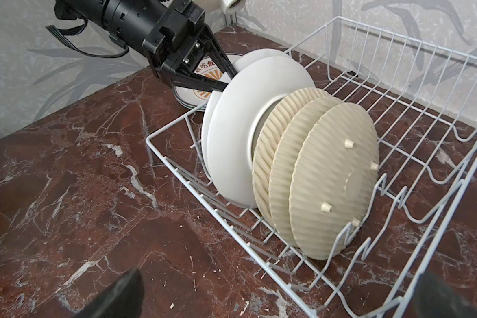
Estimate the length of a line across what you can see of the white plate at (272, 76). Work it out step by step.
Real span ≈ 17.5 cm
Edges: (218, 190), (284, 55)
Span in the image = sqrt((284 - 218)^2 + (190 - 55)^2) = 150 px
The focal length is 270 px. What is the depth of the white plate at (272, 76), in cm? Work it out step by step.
Depth = focal length * real span / span in the image = 270 * 17.5 / 150 = 31.5 cm
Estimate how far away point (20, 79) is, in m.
0.61
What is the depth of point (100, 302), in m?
0.08
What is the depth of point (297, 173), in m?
0.27
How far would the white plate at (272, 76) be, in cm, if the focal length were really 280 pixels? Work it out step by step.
Depth = focal length * real span / span in the image = 280 * 17.5 / 150 = 32.7 cm
